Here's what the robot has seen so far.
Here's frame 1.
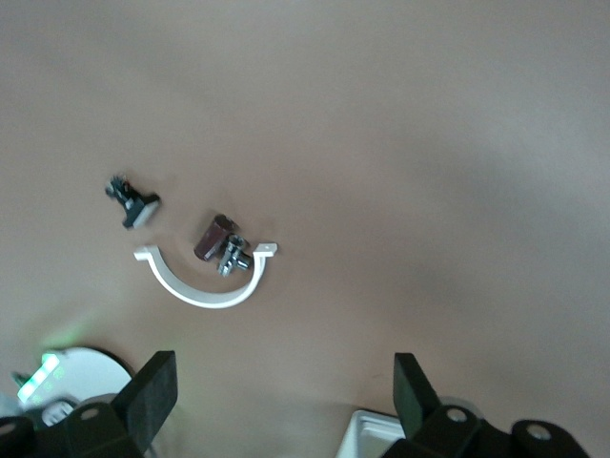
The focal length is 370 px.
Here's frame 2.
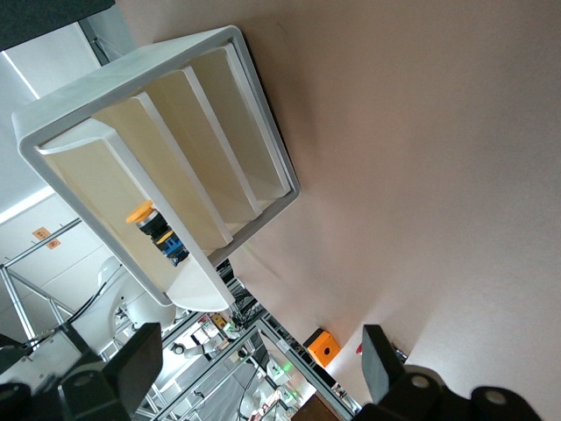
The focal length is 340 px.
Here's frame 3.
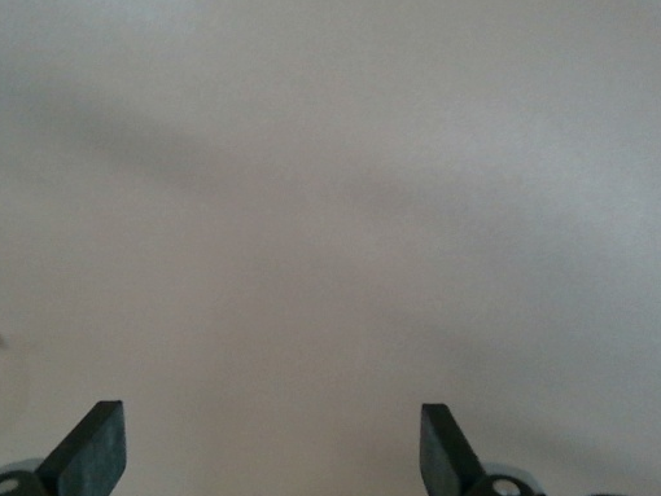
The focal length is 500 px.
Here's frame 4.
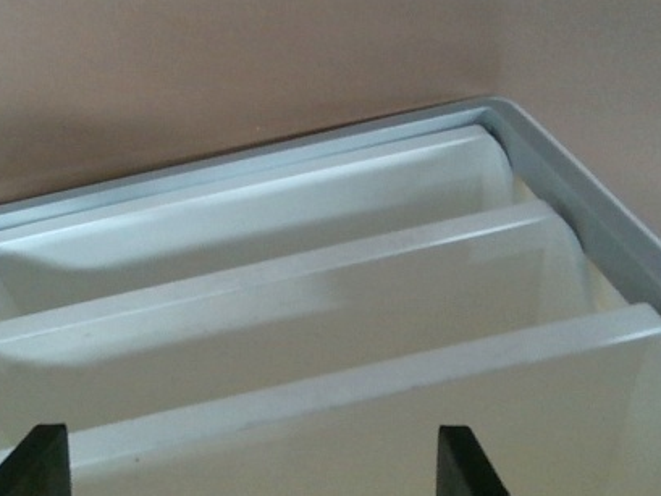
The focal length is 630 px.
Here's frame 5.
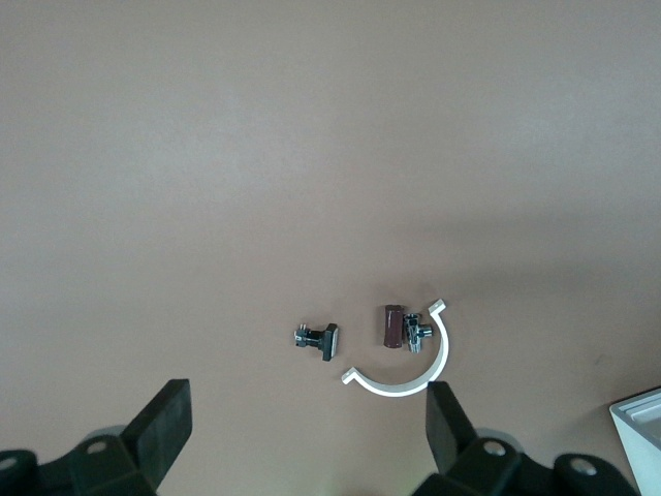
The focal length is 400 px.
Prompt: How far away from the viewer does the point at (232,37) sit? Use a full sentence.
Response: The range from the camera to the point at (232,37) is 22.0 inches.

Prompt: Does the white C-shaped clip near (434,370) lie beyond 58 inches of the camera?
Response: No.

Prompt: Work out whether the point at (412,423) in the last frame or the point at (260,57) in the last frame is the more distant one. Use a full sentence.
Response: As for the point at (412,423) in the last frame and the point at (260,57) in the last frame, the farther away is the point at (412,423) in the last frame.

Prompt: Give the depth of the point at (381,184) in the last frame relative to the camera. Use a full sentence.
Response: In camera coordinates, the point at (381,184) in the last frame has a depth of 23.1 inches.

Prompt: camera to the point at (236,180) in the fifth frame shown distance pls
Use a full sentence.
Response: Looking through the camera, the point at (236,180) in the fifth frame shown is about 23.4 inches away.

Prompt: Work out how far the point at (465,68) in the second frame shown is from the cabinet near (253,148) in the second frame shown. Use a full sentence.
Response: The cabinet near (253,148) in the second frame shown lies at a distance from the point at (465,68) in the second frame shown of about 14.0 inches.

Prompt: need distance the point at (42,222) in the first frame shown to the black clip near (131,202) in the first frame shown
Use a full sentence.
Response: The distance from the point at (42,222) in the first frame shown to the black clip near (131,202) in the first frame shown is 6.5 inches.

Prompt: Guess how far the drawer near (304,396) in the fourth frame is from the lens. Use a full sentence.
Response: The range from the camera to the drawer near (304,396) in the fourth frame is 7.5 inches.

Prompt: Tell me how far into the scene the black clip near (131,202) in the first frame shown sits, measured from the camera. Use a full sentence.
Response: The distance from the camera to the black clip near (131,202) in the first frame shown is 18.6 inches.

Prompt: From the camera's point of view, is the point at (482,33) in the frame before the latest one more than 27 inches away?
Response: No.

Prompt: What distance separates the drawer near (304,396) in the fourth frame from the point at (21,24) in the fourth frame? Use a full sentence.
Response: The straight-line distance between the drawer near (304,396) in the fourth frame and the point at (21,24) in the fourth frame is 7.6 inches.

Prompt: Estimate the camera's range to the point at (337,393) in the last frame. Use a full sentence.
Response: The range from the camera to the point at (337,393) in the last frame is 25.5 inches.

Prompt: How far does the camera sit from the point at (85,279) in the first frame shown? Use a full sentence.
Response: Measured from the camera, the point at (85,279) in the first frame shown is 22.1 inches away.

